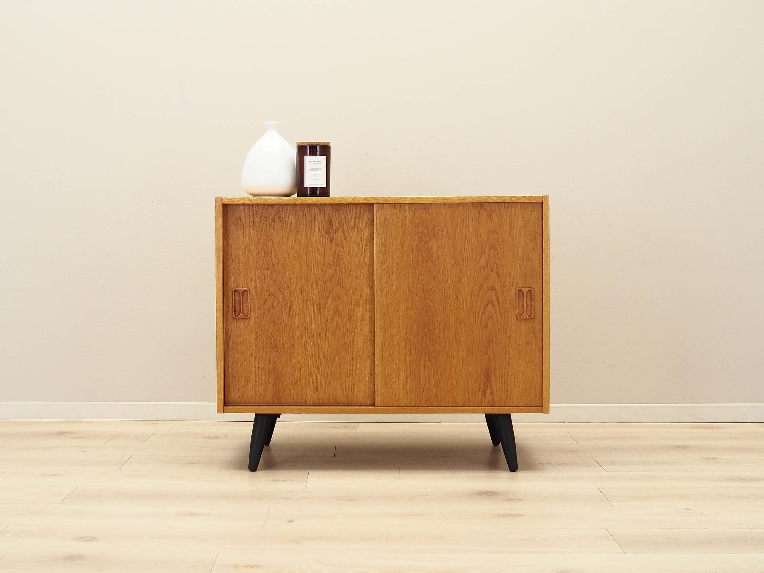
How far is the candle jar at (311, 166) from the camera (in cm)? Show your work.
Edges: (313, 141), (313, 196)
Real size ≈ 14.5 cm
Apparent size = 196 − 141 = 55 px
Focal length ≈ 750 px
Depth = focal length × real size ÷ apparent size = 750 × 14.5 ÷ 55 = 197.7 cm
